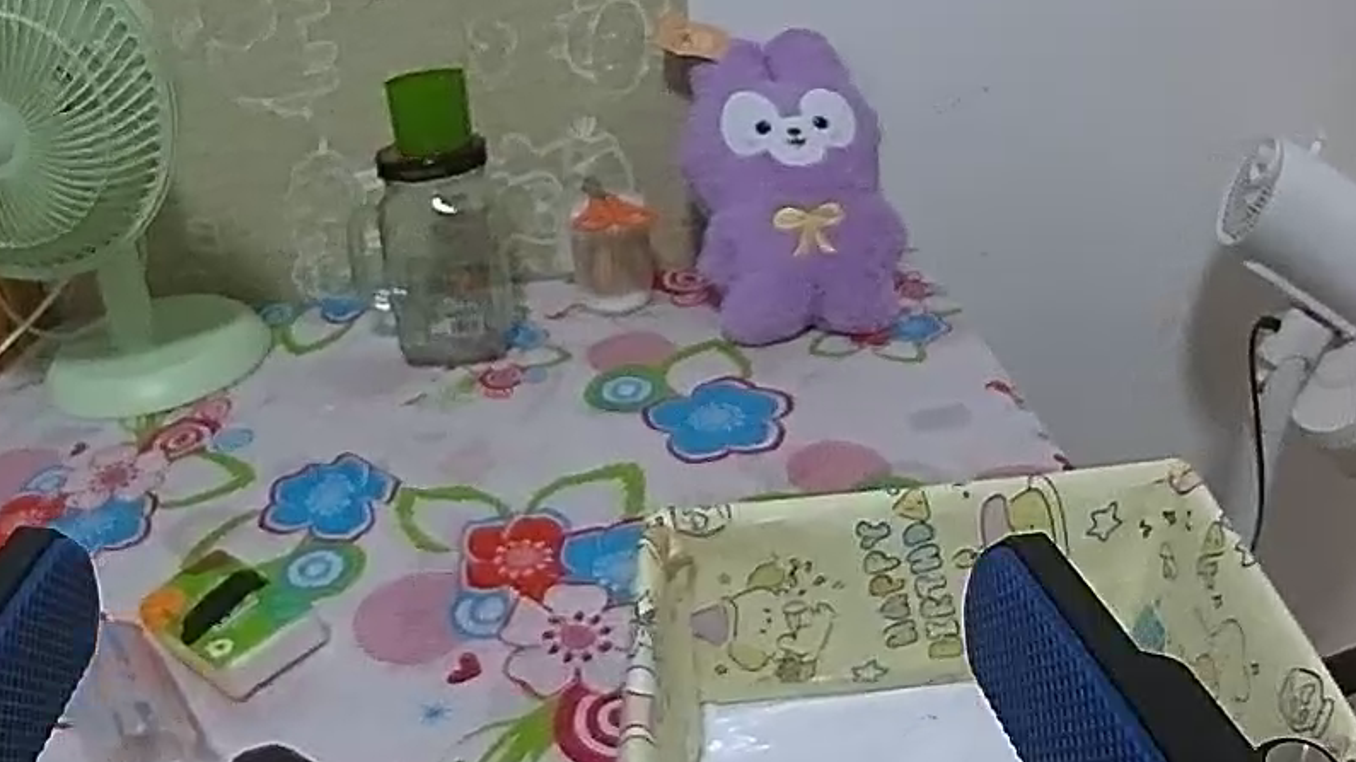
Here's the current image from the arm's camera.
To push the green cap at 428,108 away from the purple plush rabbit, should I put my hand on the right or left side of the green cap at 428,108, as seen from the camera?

right

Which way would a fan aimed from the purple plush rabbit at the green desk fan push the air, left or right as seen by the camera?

left

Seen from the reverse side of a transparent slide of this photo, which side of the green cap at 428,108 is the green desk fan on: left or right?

right

